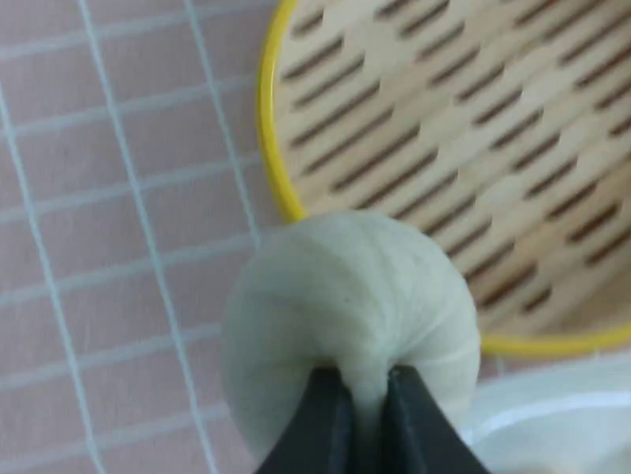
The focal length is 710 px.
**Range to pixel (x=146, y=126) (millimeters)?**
334 mm

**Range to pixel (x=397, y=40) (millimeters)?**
322 mm

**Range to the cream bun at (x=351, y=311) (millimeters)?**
108 mm

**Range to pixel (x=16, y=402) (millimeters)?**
325 mm

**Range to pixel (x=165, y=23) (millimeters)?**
338 mm

